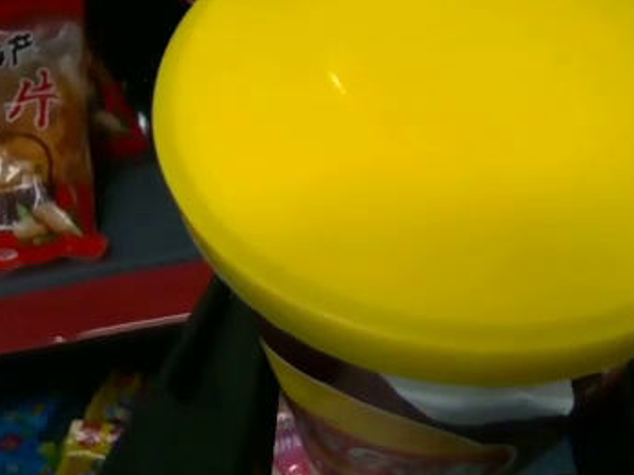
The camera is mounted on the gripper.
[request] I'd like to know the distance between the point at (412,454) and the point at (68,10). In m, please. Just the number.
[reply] 0.551
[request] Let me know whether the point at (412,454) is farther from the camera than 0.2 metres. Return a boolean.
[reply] False
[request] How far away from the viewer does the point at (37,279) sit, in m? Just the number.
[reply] 0.449
